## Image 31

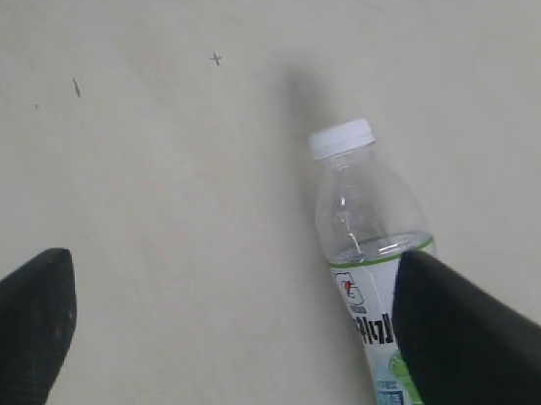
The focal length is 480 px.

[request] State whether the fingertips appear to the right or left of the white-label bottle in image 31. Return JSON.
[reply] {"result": "left"}
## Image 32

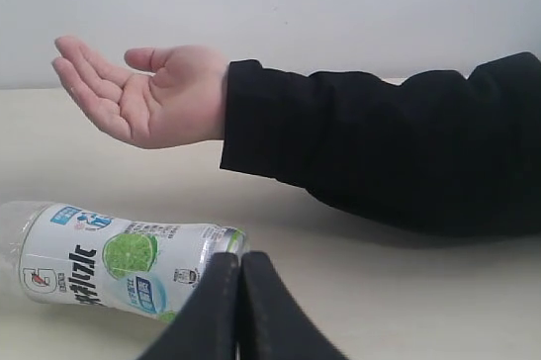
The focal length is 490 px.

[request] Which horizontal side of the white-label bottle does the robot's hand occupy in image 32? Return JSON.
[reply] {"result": "right"}
